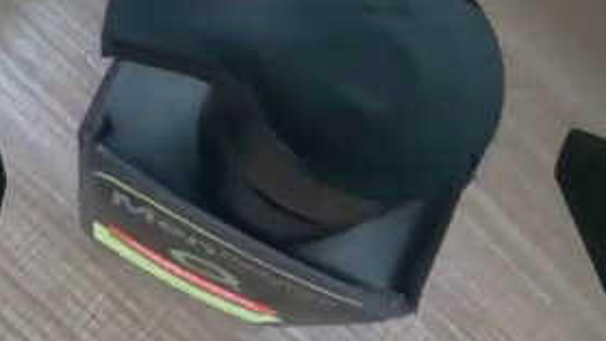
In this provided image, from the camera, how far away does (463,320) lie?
0.224 m

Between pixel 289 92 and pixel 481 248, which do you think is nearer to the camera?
pixel 289 92

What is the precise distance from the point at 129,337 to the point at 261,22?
13.8cm

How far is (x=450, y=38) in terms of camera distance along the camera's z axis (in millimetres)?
82

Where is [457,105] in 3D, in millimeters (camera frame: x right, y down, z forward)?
(17, -7, 82)

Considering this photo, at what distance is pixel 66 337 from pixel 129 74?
0.109 metres

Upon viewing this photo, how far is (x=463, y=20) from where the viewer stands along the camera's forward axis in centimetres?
8.3

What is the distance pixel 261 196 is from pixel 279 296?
0.152 feet

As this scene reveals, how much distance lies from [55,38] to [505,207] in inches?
5.94

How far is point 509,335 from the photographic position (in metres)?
0.228

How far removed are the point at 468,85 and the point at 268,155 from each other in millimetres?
24

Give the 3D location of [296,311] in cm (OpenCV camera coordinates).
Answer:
(-0.1, 2.9, 14.5)

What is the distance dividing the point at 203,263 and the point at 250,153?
2.19 inches

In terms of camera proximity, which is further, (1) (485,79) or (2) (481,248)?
(2) (481,248)

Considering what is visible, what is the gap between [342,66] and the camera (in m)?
0.079

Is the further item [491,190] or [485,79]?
[491,190]

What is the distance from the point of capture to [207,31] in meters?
0.080

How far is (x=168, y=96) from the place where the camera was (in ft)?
0.355

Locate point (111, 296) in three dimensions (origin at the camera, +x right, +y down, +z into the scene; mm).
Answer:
(-54, 36, 195)

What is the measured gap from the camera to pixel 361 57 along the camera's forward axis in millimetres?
79

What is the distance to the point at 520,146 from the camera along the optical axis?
0.800 ft
